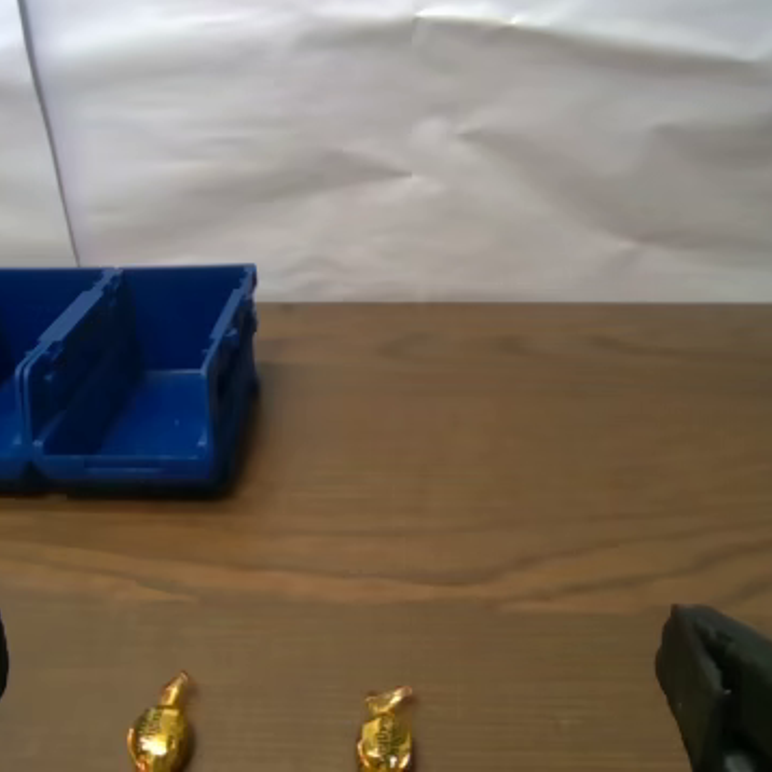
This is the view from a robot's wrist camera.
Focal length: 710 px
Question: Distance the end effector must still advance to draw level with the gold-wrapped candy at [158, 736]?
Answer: About 3.7 inches.

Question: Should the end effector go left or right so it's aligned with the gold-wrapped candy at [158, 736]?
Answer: Left.

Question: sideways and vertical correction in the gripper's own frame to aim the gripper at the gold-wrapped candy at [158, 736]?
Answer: Left by 2.7 inches, down by 6.4 inches.

